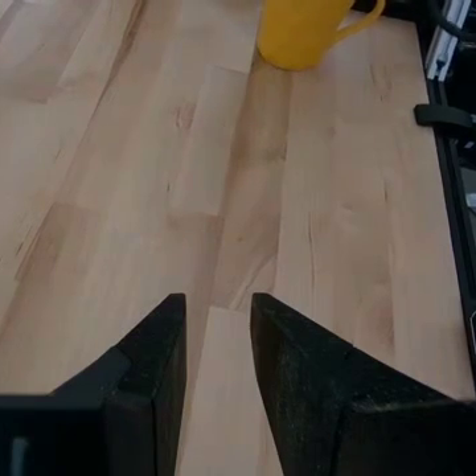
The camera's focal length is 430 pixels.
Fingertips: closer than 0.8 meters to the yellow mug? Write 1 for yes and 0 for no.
1
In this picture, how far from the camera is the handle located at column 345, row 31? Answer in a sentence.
In this image, the depth of the handle located at column 345, row 31 is roughly 0.440 meters.
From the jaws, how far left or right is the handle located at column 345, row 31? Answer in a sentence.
Relative to the jaws, the side-to-side position of the handle located at column 345, row 31 is 0.154 meters right.
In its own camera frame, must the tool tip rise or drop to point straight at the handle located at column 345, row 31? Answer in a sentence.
In the gripper's camera frame, the direction toward the handle located at column 345, row 31 is up.
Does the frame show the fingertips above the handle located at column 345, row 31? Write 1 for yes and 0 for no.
0.
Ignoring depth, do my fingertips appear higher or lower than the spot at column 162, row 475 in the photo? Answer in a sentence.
In the photo, the fingertips appear higher than the spot at column 162, row 475.
